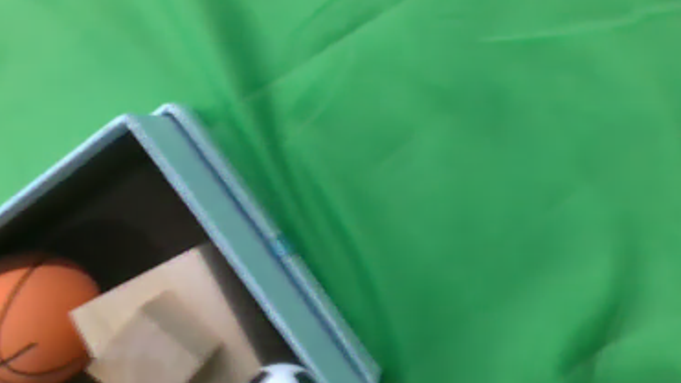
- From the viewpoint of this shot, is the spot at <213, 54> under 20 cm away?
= no
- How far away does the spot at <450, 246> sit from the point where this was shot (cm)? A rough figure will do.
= 37
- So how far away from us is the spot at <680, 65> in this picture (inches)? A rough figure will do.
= 14
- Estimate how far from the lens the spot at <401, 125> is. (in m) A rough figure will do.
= 0.37
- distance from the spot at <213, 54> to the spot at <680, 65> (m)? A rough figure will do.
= 0.21
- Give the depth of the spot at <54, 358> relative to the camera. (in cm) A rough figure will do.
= 34
